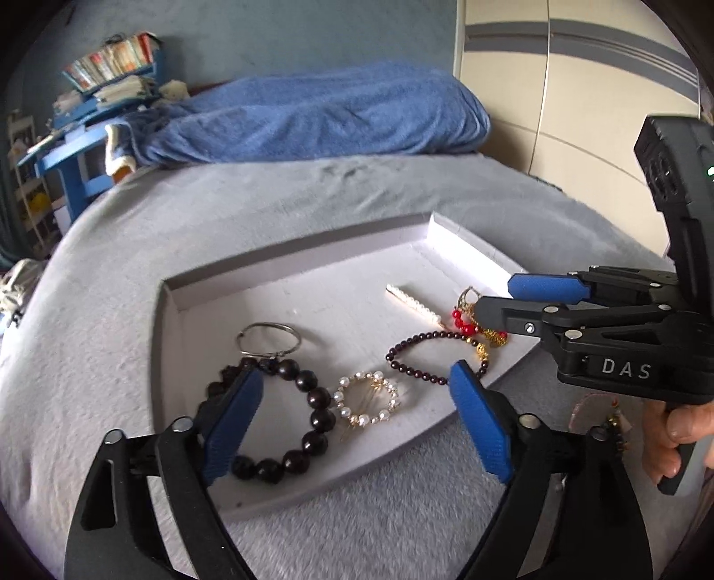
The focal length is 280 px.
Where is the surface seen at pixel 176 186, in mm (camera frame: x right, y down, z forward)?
(-437, -263, 523)

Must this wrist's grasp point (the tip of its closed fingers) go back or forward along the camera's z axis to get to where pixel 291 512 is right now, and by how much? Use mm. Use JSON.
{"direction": "back", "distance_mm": 26}

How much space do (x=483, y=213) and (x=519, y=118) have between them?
4.310 feet

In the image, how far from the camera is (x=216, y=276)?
21.5 cm

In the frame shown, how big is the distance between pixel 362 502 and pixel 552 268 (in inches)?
13.69

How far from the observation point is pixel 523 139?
3.803ft

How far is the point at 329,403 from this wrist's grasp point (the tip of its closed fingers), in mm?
39

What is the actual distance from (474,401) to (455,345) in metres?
0.112

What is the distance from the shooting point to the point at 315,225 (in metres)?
0.352

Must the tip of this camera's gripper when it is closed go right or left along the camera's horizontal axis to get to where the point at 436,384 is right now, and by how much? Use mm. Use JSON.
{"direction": "right", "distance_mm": 53}

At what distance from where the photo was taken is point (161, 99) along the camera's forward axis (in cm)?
87.6

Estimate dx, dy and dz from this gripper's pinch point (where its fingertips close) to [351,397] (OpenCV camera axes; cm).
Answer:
(-0.3, 2.8, 3.0)

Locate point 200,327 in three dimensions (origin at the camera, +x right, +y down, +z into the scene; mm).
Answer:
(-128, 26, 198)

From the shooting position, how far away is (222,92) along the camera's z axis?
78.8 cm

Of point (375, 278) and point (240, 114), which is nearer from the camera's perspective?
point (375, 278)

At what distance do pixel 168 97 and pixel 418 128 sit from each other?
1287 millimetres

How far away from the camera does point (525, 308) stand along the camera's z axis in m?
0.116

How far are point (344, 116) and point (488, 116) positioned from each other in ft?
1.863

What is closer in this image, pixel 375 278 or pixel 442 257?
pixel 375 278

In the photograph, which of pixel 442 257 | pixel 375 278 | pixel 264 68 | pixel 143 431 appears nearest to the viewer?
pixel 143 431

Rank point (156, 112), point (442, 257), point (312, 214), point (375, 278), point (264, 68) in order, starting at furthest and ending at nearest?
point (264, 68) > point (156, 112) > point (312, 214) > point (442, 257) > point (375, 278)

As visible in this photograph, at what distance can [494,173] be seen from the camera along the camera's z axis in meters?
0.695

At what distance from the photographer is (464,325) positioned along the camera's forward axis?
204 mm

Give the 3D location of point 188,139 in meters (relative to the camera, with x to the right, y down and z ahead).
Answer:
(-0.528, -0.485, 0.637)

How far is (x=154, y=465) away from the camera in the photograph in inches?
2.20

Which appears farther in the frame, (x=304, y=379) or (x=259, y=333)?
(x=259, y=333)

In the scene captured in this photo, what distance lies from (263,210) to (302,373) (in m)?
0.306
